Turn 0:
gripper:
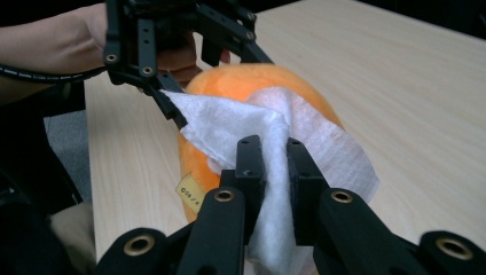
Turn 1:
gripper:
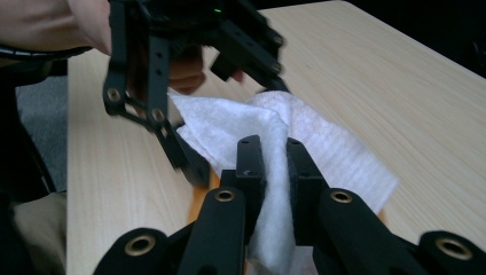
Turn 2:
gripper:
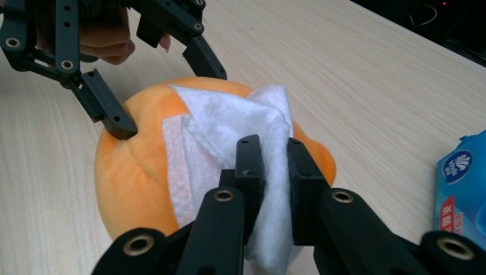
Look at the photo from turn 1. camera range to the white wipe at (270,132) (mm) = 94
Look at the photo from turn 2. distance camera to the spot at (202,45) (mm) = 190
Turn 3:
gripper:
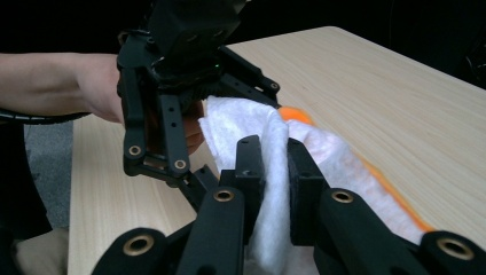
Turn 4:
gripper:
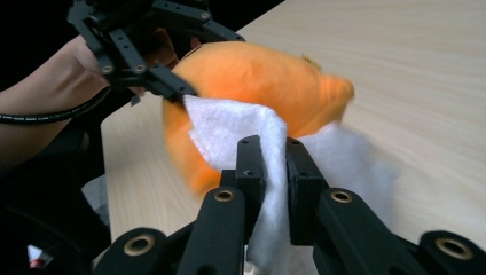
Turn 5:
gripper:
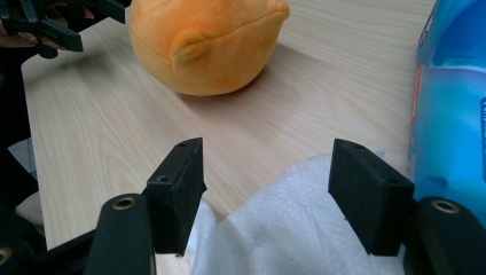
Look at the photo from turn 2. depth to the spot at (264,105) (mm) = 110
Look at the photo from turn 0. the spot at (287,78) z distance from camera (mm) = 153
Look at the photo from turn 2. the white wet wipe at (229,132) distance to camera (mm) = 111
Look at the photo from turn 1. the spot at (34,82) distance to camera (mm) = 315
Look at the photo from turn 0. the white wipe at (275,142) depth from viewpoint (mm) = 94
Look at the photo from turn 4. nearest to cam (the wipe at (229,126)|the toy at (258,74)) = wipe
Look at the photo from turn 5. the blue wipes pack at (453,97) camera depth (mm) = 112
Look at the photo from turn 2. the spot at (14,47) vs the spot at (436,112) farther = spot at (436,112)
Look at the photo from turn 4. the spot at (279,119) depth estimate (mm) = 106
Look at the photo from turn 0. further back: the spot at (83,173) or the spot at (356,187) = spot at (83,173)
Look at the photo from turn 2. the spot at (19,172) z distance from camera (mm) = 206
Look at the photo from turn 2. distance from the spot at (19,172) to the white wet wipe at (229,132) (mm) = 206
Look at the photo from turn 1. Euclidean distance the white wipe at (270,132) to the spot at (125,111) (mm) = 79
